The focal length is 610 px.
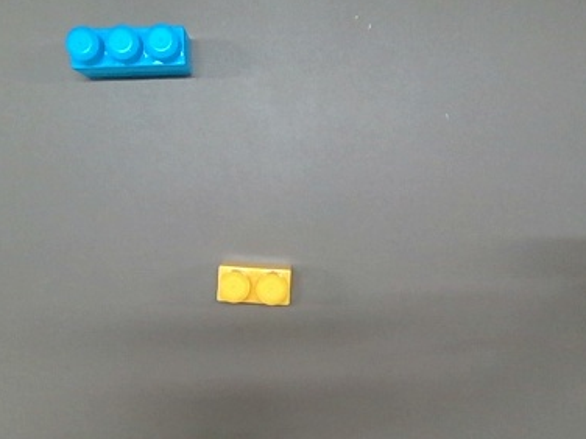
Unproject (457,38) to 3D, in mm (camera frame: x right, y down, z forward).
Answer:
(145, -160, 549)

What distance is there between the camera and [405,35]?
54.8cm

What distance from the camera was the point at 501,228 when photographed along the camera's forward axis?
55.7 centimetres

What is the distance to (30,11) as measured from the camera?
540 mm

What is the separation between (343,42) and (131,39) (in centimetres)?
18.2

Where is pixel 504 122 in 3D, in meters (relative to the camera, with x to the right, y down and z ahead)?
(0.190, -0.087, 0.553)

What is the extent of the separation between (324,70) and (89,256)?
271 mm

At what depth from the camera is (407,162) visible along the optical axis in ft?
1.814

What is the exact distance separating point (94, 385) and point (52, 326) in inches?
2.68

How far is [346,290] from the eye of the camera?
55.7 centimetres

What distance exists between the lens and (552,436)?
1.861ft

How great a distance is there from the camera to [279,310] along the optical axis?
55.7 centimetres

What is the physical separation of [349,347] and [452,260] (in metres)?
0.125

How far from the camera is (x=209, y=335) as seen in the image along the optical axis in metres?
0.556

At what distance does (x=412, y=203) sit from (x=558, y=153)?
140 millimetres

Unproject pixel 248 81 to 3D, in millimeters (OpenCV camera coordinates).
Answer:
(-39, -121, 547)

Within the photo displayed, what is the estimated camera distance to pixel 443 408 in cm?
56.4

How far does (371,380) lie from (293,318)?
0.313ft
